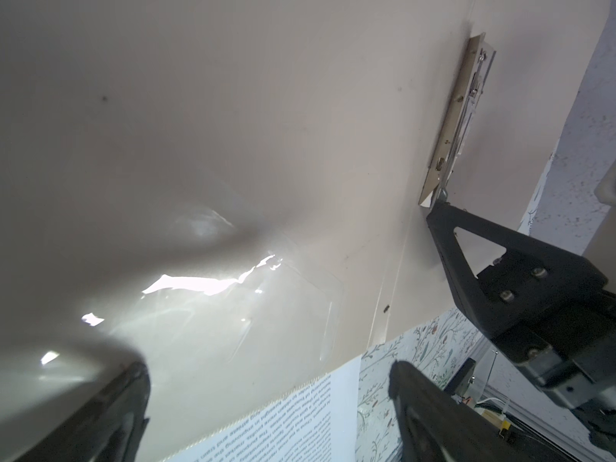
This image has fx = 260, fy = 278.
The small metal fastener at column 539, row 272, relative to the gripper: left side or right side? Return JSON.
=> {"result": "right"}
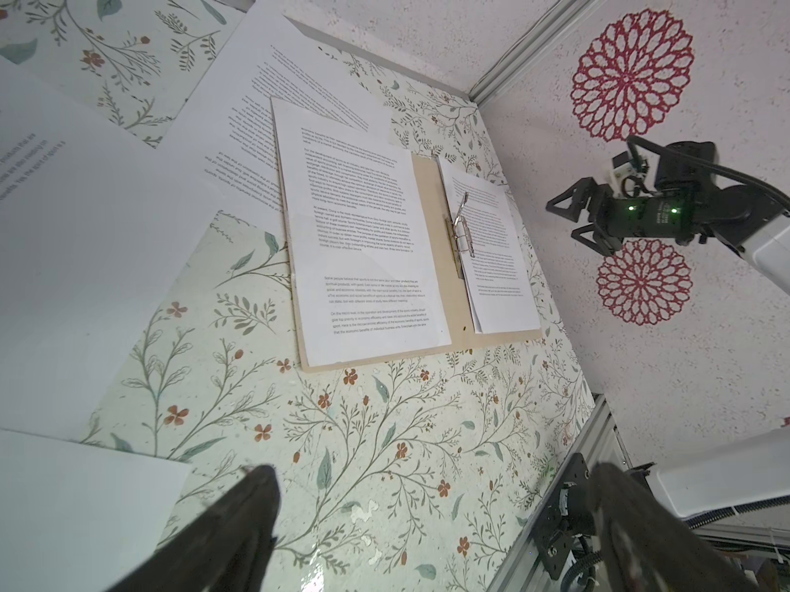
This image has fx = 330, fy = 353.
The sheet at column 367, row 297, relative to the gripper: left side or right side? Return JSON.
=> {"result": "left"}
